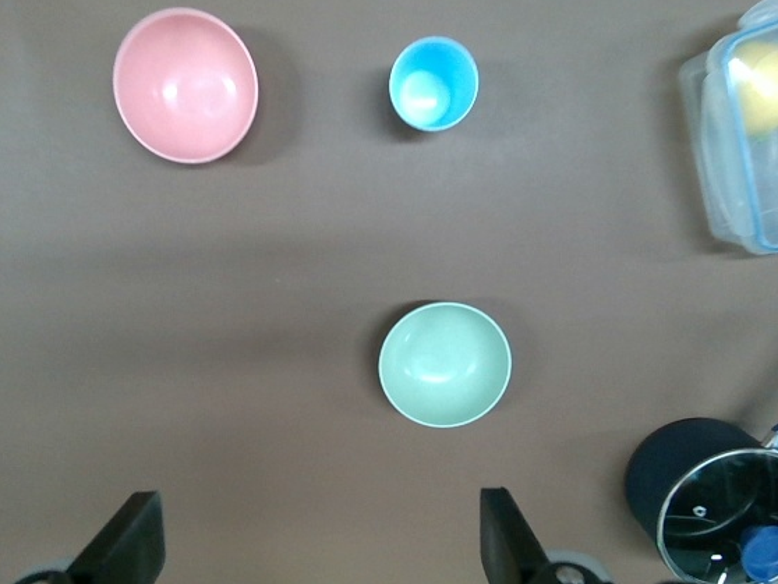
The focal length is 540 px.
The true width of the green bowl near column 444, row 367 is 137 millimetres.
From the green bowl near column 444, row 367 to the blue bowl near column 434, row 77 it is 301 millimetres.
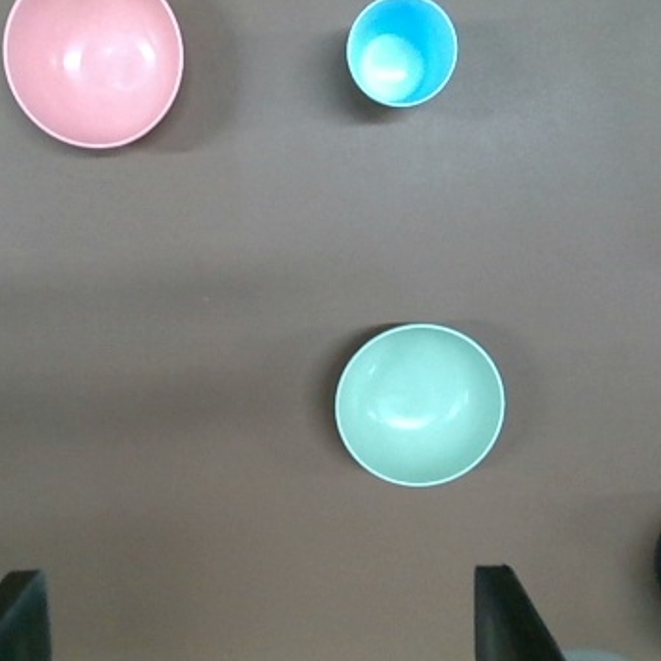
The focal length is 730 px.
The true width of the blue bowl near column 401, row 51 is 87 millimetres.
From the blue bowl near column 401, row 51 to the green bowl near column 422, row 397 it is 284 millimetres.
